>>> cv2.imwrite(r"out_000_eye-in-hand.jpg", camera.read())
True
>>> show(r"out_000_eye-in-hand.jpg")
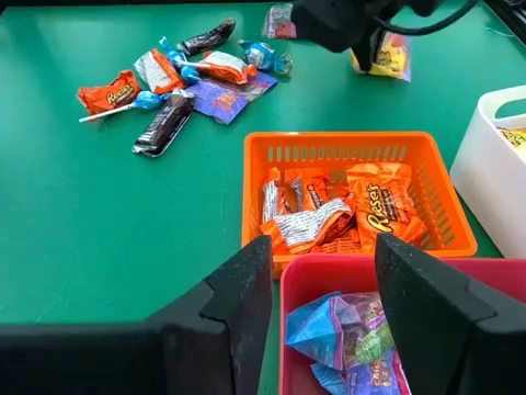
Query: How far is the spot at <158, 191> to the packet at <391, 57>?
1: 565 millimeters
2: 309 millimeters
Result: 2
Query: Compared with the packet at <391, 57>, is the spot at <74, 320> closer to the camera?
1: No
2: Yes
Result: 2
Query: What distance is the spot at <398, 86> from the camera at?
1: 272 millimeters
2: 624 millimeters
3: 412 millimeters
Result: 3
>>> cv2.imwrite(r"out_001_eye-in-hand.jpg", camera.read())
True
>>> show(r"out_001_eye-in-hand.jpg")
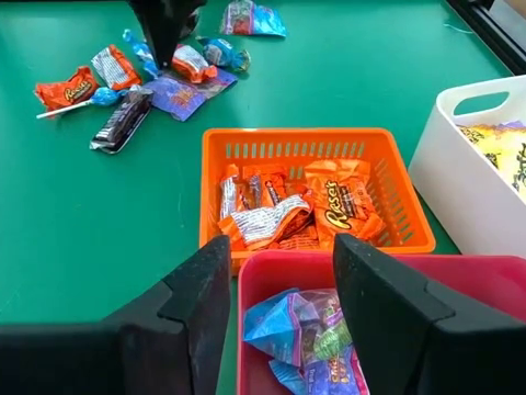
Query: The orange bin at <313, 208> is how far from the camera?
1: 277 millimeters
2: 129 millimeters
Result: 1
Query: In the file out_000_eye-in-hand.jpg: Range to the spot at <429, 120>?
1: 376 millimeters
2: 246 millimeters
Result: 1
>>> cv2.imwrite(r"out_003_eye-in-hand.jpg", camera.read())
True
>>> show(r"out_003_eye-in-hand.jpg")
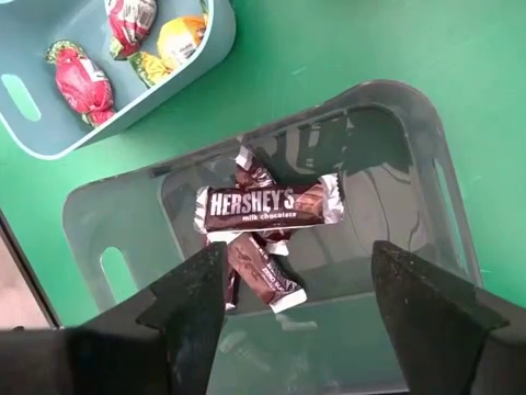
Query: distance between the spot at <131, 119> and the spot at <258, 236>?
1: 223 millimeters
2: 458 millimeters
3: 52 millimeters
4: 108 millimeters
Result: 4
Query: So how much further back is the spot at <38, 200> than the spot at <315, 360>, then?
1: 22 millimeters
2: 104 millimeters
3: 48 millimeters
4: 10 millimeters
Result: 3
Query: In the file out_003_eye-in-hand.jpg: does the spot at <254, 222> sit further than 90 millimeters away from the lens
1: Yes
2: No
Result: 1
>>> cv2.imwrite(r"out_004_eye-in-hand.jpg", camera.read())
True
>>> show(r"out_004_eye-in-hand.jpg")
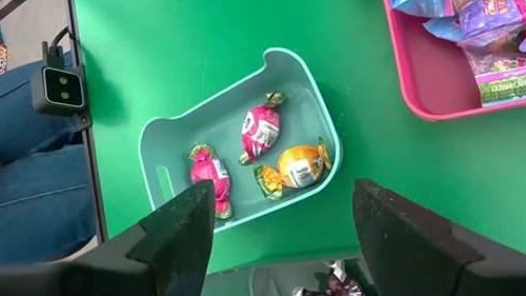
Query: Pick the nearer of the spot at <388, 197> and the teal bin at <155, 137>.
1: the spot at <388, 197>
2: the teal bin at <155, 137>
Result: 1
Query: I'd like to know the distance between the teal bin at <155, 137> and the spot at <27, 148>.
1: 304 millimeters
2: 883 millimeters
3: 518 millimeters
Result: 3
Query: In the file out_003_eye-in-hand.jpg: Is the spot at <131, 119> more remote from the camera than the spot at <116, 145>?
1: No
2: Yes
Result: 1
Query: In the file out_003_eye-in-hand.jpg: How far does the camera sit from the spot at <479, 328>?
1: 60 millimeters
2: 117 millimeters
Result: 1
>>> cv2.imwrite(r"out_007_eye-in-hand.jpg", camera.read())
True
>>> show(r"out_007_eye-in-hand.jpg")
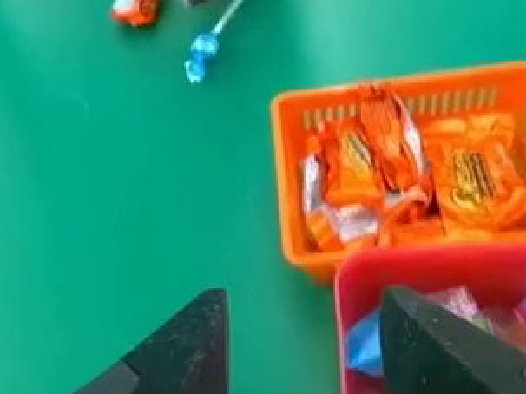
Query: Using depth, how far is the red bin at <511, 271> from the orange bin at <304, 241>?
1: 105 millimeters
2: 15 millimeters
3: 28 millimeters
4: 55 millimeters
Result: 1
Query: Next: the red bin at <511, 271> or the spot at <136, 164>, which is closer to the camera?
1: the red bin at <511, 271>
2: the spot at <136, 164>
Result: 1
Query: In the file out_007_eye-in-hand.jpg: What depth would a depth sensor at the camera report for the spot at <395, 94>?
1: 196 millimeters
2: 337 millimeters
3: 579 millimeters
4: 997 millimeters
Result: 2
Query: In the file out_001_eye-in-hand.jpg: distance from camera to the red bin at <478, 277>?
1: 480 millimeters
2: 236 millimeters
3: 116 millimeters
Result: 2
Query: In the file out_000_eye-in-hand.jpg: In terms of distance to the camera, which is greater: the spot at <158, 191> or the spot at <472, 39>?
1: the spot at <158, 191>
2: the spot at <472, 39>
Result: 2
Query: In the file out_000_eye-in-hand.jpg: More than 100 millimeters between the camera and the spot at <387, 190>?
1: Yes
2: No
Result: 1
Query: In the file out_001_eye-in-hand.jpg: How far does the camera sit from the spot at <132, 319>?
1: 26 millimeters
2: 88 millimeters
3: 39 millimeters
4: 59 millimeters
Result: 4
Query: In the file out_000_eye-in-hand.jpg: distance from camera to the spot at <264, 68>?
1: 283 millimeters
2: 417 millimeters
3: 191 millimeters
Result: 2
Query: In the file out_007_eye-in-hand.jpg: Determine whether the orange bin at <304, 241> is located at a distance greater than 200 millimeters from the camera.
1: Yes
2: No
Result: 1
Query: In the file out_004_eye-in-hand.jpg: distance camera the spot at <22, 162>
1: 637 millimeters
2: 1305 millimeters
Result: 1
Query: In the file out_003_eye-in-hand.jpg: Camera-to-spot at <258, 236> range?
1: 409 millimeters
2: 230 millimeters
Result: 2
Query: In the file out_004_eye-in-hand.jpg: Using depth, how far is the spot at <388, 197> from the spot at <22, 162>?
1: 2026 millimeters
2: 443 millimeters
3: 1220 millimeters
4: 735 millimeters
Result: 4
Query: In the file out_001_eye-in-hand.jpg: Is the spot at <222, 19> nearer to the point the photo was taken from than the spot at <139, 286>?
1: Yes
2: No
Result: 2
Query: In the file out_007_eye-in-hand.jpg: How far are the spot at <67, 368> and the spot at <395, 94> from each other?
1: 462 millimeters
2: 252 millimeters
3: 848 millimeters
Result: 2
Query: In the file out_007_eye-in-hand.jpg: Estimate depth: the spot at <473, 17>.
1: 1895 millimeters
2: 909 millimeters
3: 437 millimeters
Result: 3
